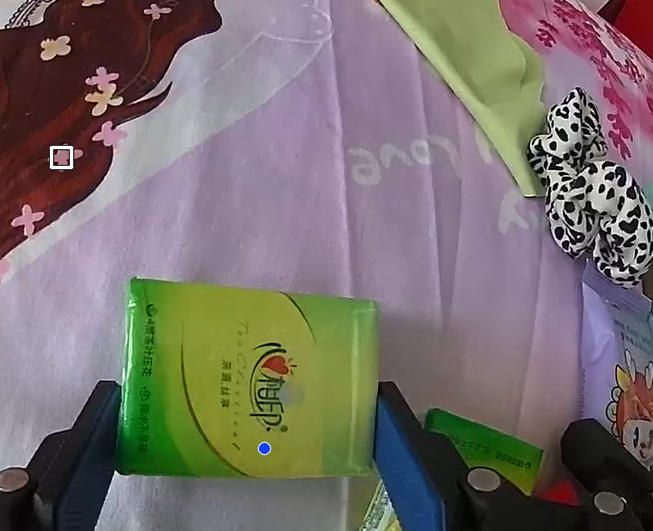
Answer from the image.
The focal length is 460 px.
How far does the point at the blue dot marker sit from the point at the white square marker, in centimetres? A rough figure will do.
11 centimetres
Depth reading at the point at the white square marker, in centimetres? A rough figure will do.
13 centimetres
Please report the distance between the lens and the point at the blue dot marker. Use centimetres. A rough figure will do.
10 centimetres
